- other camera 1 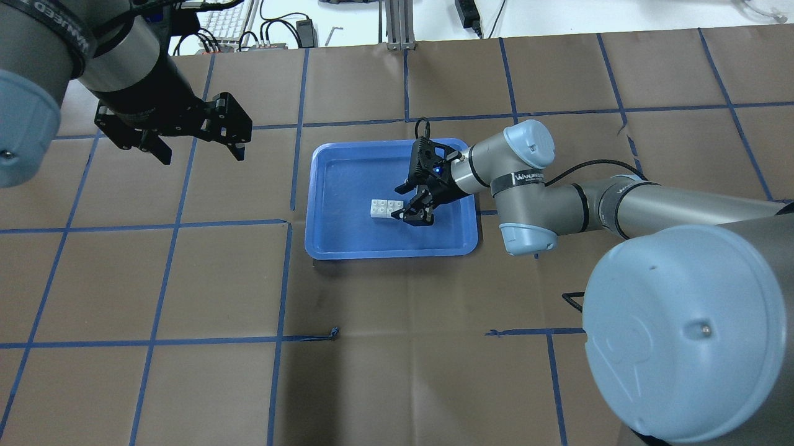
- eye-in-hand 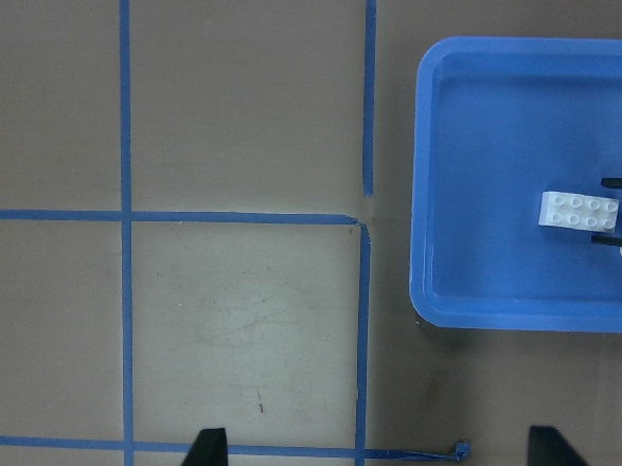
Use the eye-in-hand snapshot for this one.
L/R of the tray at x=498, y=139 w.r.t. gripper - right
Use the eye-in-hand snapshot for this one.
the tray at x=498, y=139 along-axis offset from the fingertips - 13.1 inches
